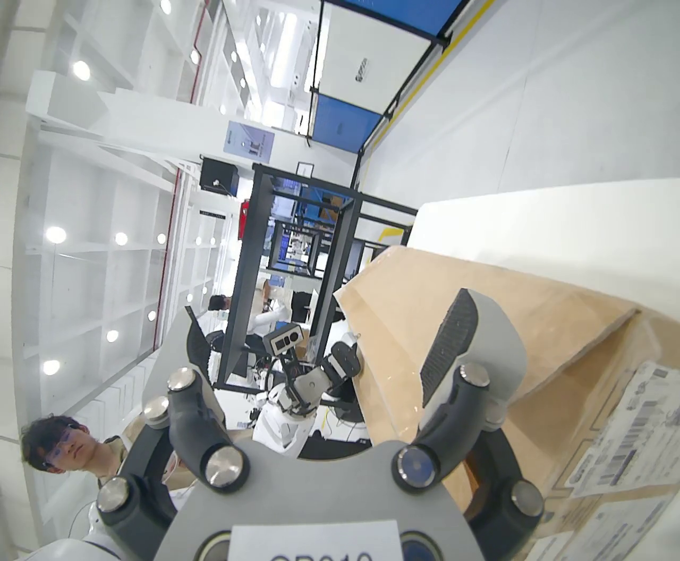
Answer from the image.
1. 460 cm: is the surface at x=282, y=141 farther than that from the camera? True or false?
false
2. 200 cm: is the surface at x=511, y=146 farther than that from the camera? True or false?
false
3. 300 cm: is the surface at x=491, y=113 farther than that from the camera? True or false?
false
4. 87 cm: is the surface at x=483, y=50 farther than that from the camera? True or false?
true
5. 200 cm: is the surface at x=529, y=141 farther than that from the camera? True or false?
false
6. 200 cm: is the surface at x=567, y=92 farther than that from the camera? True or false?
false
